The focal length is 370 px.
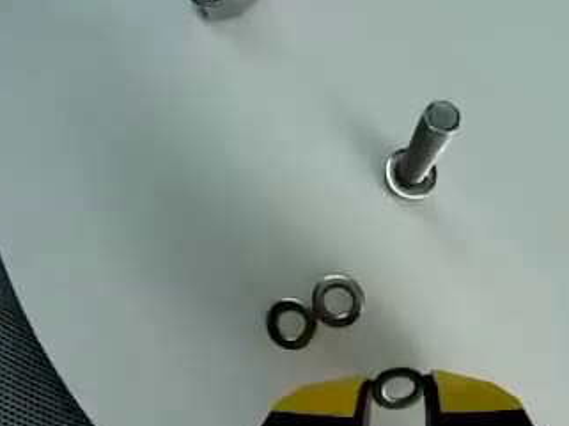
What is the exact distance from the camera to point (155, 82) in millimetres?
171

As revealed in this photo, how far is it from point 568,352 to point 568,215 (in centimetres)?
6.2

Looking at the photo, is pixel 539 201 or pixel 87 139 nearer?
pixel 539 201

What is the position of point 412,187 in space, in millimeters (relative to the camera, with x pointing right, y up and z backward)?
(49, 10, -139)

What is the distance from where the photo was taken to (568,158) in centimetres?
13.0

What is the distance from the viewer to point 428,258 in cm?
13.7

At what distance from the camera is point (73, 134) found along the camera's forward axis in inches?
6.95

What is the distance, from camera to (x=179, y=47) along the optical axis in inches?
6.74

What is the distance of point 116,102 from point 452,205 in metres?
0.168

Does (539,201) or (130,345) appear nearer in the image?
(539,201)

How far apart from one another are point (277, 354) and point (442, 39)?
0.508 ft

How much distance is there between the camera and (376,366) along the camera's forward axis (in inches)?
5.29

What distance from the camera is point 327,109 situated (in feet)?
0.500

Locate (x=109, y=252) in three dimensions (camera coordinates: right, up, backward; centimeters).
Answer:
(-8.4, -1.8, -16.2)

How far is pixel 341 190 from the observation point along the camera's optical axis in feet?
0.480

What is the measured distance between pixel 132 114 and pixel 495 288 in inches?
7.17

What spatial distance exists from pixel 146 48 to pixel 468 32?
6.39 inches

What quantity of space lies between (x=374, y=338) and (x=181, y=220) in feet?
0.303

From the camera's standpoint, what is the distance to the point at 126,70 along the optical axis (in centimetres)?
17.6

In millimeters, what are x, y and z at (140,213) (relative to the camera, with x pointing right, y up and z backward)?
(-66, 0, -161)
